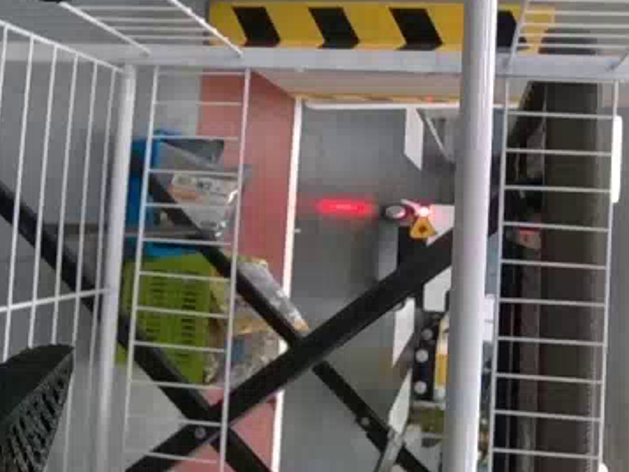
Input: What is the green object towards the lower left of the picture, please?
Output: A plastic basket
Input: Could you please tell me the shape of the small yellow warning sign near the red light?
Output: A triangle
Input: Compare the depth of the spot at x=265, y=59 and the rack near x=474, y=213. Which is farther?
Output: The spot at x=265, y=59.
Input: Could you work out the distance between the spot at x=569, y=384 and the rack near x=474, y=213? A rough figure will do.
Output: 27 cm.
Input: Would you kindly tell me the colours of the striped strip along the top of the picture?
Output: The striped strip is yellow and black.
